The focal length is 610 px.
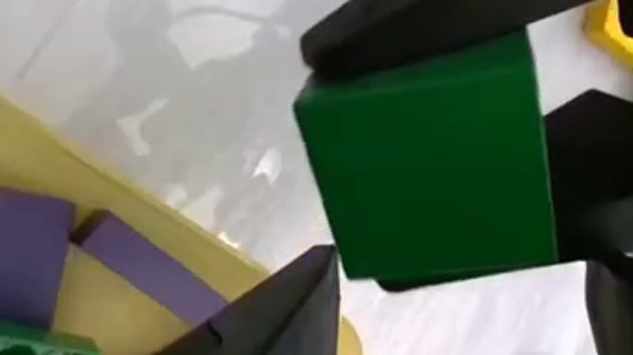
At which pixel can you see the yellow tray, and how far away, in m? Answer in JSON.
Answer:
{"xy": [84, 309], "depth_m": 0.228}

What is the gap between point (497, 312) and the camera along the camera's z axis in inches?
12.54

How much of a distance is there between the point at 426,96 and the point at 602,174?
0.047 meters

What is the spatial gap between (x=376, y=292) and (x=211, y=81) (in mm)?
120

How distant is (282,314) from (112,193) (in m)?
0.165

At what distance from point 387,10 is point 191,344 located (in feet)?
0.168

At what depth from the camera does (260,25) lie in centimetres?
25.6

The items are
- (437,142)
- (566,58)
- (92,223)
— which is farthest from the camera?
(566,58)

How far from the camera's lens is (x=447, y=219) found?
0.304 ft

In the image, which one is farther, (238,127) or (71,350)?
(238,127)

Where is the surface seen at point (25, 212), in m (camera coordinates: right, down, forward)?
(-0.090, 0.011, 0.205)

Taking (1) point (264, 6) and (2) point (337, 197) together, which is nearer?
(2) point (337, 197)

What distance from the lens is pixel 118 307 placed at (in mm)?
232

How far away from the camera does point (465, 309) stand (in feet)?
1.014

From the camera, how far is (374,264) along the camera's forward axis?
9.8 centimetres

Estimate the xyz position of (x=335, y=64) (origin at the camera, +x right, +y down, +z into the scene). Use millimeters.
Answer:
(3, -16, 89)

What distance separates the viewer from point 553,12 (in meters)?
0.083

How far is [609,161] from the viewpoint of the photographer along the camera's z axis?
113 mm
